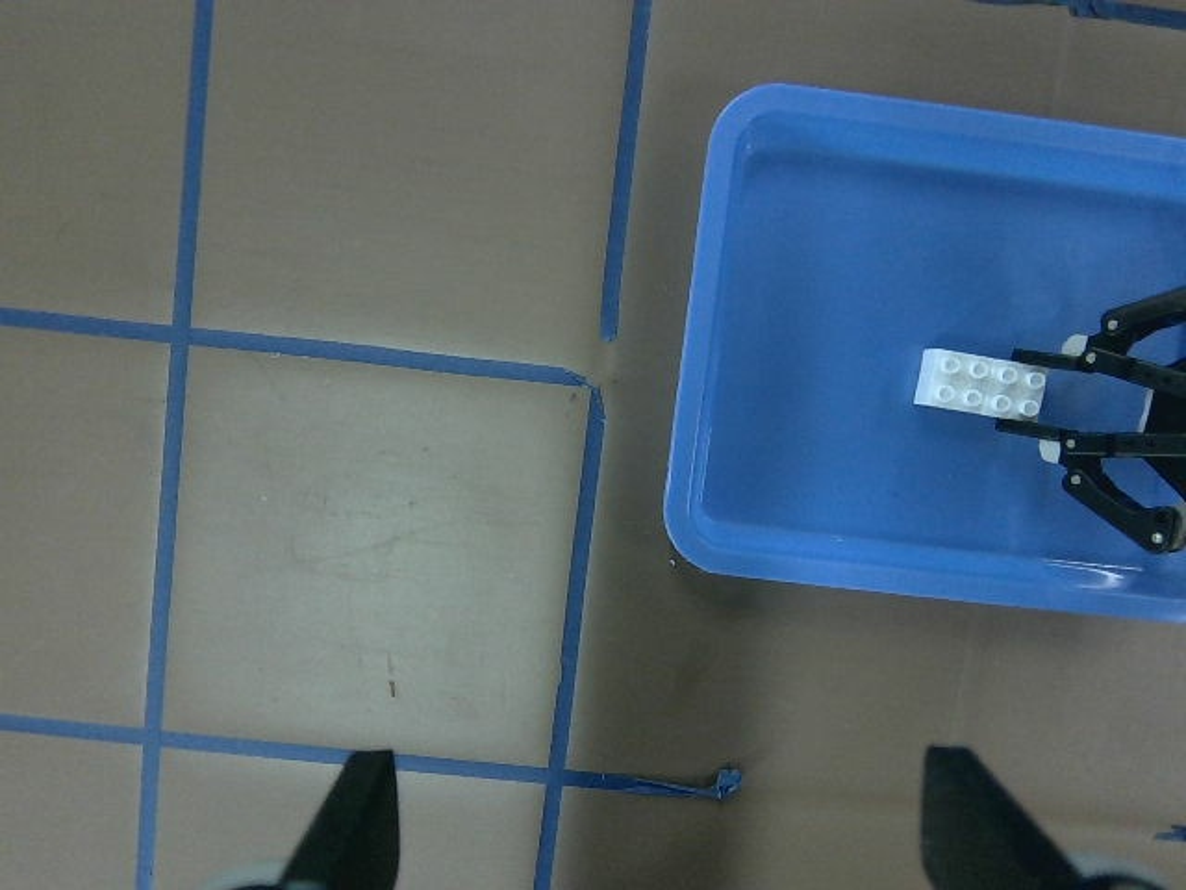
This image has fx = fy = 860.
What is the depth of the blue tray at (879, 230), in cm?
46.9
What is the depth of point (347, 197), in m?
0.490
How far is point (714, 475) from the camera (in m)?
0.505
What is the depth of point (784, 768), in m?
0.524
